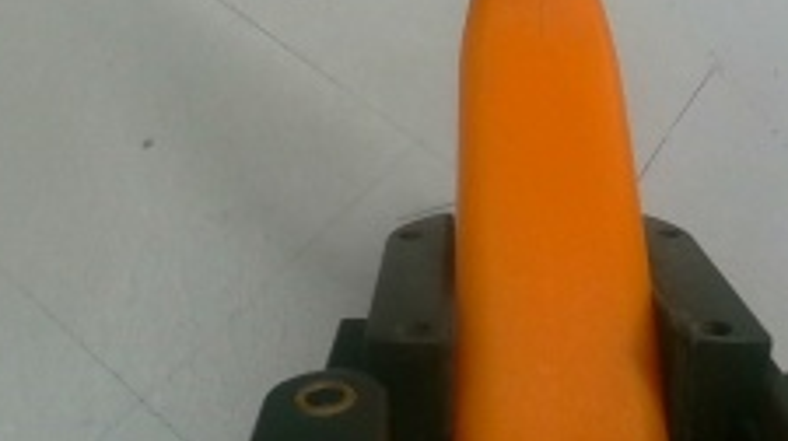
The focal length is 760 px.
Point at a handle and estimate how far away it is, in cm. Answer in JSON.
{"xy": [537, 78], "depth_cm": 10.9}
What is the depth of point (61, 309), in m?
0.17
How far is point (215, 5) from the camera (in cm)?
21.9
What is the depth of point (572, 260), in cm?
8.9
